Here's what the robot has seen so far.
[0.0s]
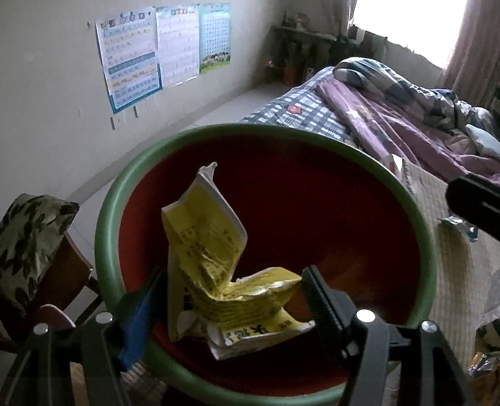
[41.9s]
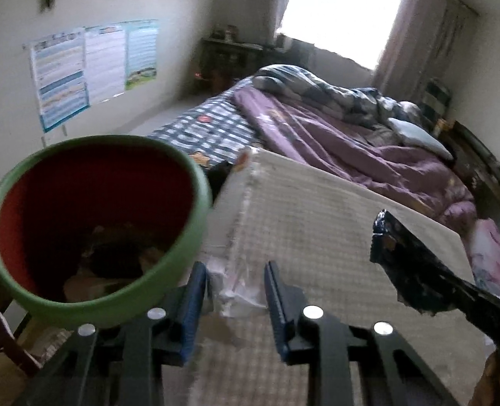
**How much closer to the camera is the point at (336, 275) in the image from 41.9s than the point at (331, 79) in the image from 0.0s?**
44.4 in

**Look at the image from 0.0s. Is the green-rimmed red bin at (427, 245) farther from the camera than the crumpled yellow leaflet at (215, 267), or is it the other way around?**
The green-rimmed red bin

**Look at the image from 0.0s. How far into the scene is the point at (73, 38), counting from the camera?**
26.5 in

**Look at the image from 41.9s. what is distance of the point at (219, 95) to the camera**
58.1 in

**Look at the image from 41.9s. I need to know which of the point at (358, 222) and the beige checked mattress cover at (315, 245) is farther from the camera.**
The point at (358, 222)

